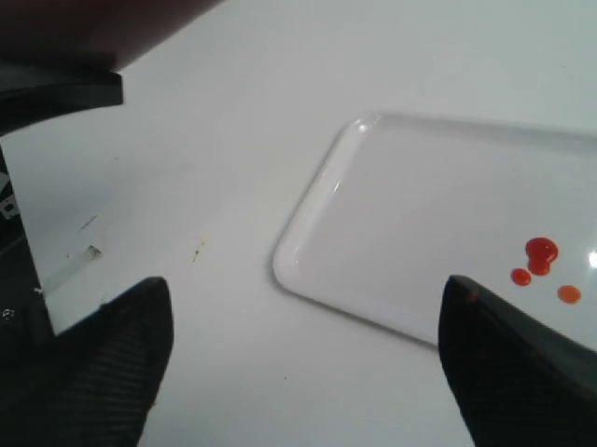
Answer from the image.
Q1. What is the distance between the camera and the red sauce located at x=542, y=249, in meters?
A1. About 0.314 meters

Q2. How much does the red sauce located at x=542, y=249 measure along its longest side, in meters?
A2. About 0.027 meters

